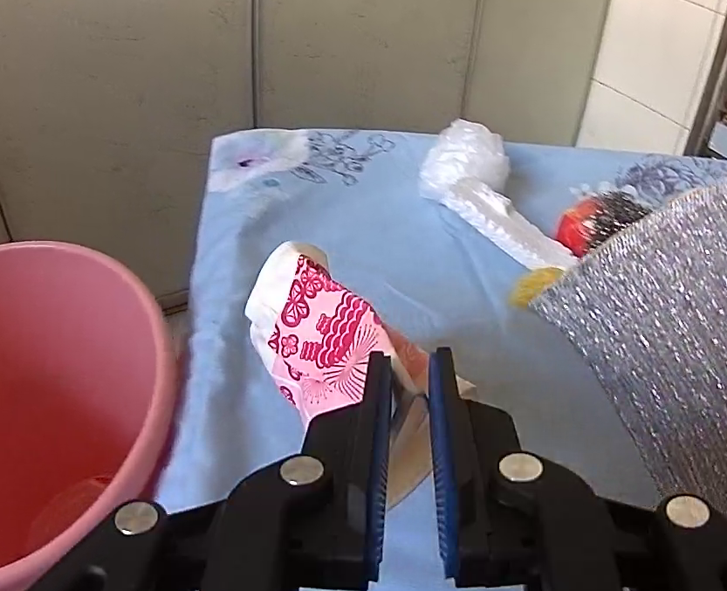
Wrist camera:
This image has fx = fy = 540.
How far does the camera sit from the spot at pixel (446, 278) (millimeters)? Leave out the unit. 315
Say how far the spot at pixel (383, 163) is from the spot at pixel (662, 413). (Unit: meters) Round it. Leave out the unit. 0.29
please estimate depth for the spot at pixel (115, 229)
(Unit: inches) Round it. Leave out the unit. 29
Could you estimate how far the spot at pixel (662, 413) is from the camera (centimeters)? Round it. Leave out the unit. 16
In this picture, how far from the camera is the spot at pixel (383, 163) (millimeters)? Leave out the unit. 398
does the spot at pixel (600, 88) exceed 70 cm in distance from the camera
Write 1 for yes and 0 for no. 1
